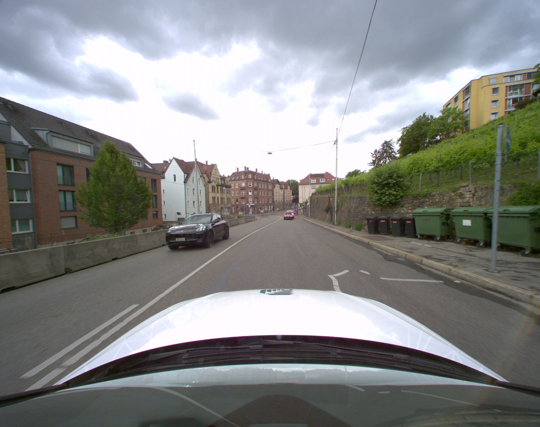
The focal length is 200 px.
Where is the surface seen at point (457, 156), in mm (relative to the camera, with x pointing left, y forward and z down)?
(-10308, 11331, -3106)

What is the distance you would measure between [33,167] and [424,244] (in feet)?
104

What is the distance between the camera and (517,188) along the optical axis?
23.1 feet

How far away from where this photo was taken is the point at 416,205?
10.7m

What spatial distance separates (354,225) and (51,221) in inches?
1137

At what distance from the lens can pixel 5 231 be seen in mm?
17131

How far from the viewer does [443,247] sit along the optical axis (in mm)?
7641

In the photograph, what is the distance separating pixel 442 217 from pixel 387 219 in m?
2.71

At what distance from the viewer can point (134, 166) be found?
15099 mm

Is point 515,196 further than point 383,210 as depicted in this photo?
No

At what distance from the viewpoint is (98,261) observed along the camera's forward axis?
22.5 ft

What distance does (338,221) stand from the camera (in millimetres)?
19925

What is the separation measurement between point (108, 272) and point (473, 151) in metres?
16.6

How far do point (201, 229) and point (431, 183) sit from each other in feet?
46.9

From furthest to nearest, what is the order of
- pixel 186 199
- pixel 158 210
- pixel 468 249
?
pixel 186 199, pixel 158 210, pixel 468 249

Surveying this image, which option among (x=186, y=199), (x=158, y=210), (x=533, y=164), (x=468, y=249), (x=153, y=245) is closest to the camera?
(x=468, y=249)

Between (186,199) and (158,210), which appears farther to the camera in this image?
(186,199)

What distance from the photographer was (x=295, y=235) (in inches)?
500

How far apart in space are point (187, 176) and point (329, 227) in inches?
1482

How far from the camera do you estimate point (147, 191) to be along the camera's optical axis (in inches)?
591

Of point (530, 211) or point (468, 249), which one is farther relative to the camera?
point (468, 249)

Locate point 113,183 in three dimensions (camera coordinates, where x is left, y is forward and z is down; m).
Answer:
(10.24, 12.92, -1.82)

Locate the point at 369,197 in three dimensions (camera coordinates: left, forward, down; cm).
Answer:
(-631, 1331, -95)
